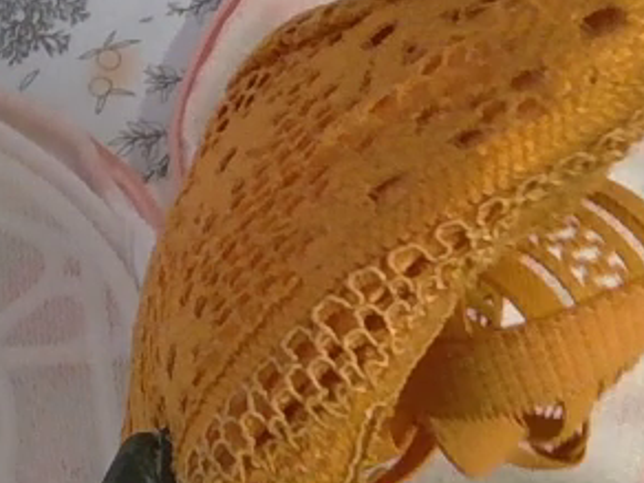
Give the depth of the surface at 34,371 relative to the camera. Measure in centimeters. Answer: 22 cm
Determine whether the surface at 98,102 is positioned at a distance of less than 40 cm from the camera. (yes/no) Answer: yes
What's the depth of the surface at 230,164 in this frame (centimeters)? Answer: 9 cm
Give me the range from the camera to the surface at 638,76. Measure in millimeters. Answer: 72 mm
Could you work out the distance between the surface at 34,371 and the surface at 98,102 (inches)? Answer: 3 in
